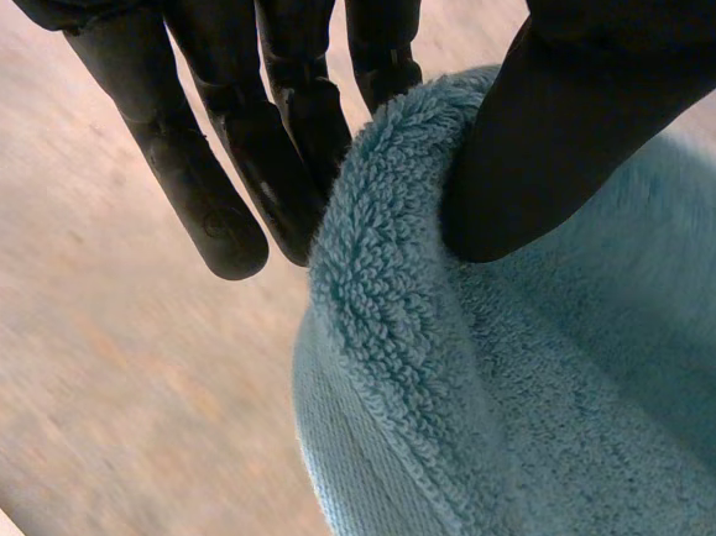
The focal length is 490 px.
- Measure the straight-line distance from point 239,453 to point 46,253. (Unit: millimeters) A rough figure will do.
- 399 millimeters
- what depth is point 200,283 at
(Unit: millimeters) A rough figure will do.
- 709 millimeters
- Depth estimate for point 226,308, please. (Unit: millimeters) A rough figure will do.
- 706 millimeters
- Say the depth of point 30,305. (Unit: millimeters) A rough figure will do.
- 683 millimeters
- Could you estimate how far point 192,418 is from the camera in millimeters? A rough figure will do.
- 671 millimeters
- How far into the scene is point 239,453, counting from the camera in millimeters? A rough figure will do.
- 668 millimeters
- Find the depth of point 46,253. (Unit: millimeters) A rough figure will do.
- 700 millimeters
- Judge whether point 250,342 lies more than 500 millimeters away from the camera.
- yes
